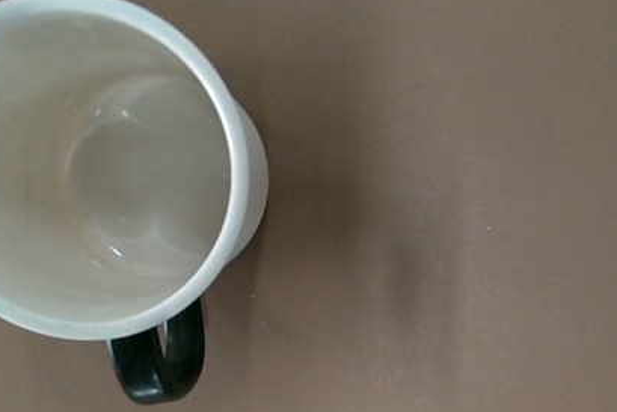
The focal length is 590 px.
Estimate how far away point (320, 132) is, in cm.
24.4
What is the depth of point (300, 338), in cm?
25.5
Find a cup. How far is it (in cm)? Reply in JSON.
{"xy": [83, 160], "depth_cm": 24.3}
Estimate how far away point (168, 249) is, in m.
0.244
